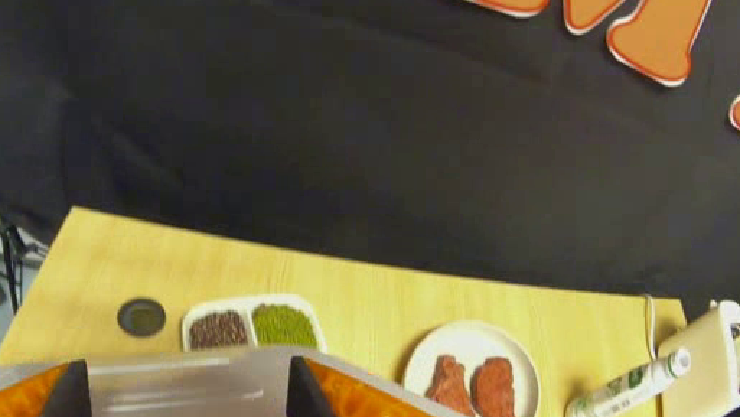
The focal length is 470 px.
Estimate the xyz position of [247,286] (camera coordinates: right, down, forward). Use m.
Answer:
(-0.144, 0.108, 0.539)

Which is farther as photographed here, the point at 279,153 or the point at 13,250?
the point at 13,250

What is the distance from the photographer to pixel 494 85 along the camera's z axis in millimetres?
497

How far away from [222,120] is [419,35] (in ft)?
0.887

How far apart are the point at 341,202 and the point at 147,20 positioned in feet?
1.214

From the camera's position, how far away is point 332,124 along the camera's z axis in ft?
1.794

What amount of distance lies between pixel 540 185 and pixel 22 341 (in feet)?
2.209

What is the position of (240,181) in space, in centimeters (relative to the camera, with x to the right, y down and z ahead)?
(-18.0, -4.3, 62.3)

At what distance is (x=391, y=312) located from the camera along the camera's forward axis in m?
0.582

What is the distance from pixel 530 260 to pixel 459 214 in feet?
0.546

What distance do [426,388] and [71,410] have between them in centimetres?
45.8

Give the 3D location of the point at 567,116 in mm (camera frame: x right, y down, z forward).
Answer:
(250, -115, 517)

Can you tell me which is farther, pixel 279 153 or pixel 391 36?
pixel 279 153

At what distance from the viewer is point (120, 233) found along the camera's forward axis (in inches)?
20.97

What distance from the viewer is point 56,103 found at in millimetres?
558

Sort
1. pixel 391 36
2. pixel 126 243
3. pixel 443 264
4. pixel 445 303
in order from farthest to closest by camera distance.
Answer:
pixel 443 264 → pixel 445 303 → pixel 126 243 → pixel 391 36

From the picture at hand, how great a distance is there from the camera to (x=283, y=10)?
0.437 metres

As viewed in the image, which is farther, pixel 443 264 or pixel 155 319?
pixel 443 264

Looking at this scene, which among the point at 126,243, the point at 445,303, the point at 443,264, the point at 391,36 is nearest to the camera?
the point at 391,36

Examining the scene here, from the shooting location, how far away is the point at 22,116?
0.574 meters

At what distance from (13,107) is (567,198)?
2.829 feet

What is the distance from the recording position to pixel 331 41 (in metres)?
0.463

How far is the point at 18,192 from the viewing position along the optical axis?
0.703 metres
